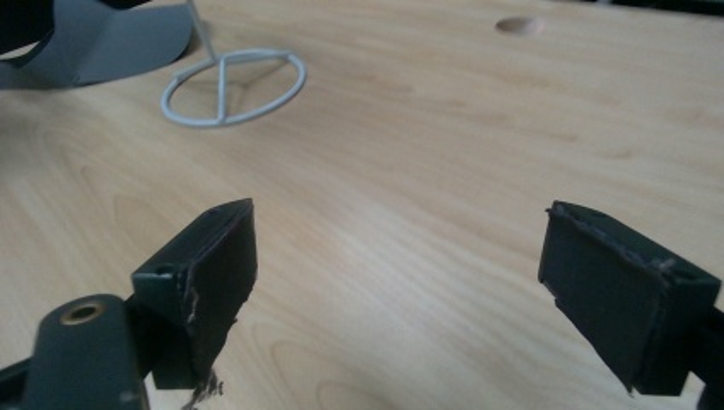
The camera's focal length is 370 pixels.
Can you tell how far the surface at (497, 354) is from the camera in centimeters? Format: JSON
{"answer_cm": 16.1}
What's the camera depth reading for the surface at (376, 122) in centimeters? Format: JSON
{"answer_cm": 29.2}
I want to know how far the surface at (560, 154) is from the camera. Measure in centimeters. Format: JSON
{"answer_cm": 24.4}
